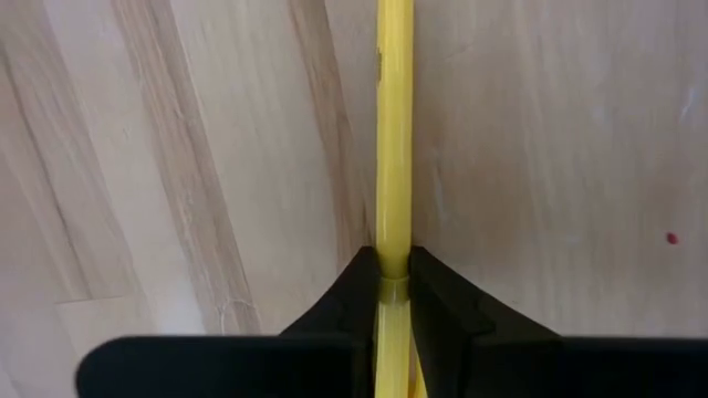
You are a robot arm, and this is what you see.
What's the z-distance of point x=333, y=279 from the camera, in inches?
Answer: around 4.3 inches
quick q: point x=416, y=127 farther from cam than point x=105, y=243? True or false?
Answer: false
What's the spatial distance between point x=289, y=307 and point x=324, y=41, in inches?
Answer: around 3.2 inches
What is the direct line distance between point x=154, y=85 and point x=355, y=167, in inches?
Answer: around 2.5 inches
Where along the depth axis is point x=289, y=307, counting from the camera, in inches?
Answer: around 4.5 inches
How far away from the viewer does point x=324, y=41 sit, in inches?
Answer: around 3.5 inches
